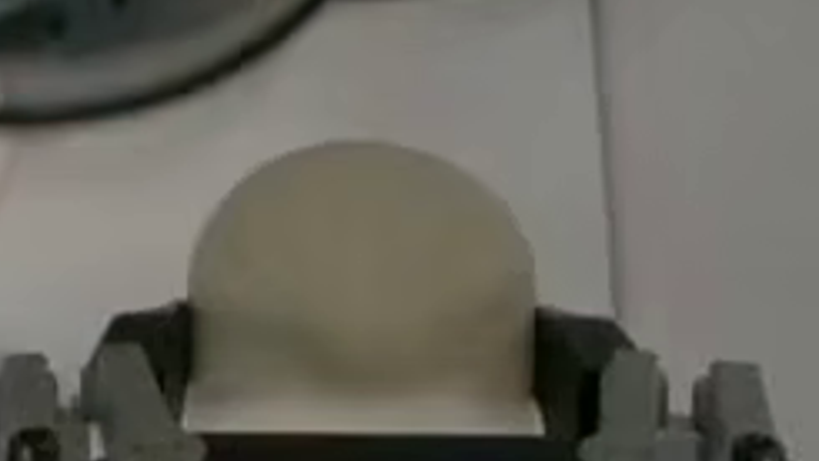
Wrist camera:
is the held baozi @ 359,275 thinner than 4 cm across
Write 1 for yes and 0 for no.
0
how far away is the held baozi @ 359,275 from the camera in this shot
~222 mm.
